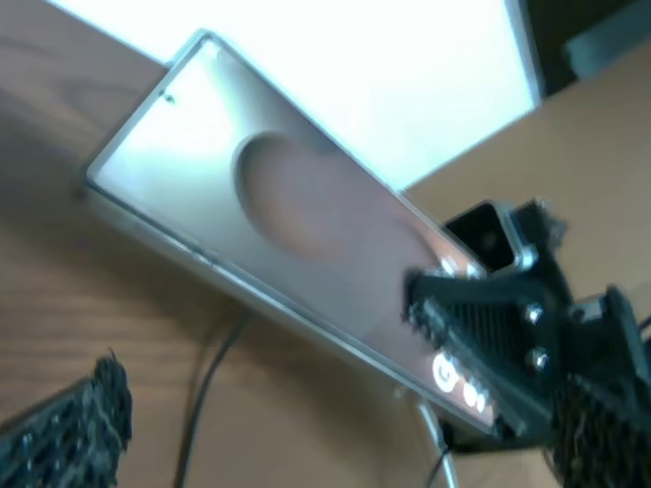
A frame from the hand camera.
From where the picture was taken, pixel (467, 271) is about 20.1 centimeters away.
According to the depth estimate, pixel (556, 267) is 23.2 centimeters from the camera.
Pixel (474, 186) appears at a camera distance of 92.5 centimeters.
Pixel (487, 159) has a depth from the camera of 91.7 centimeters.
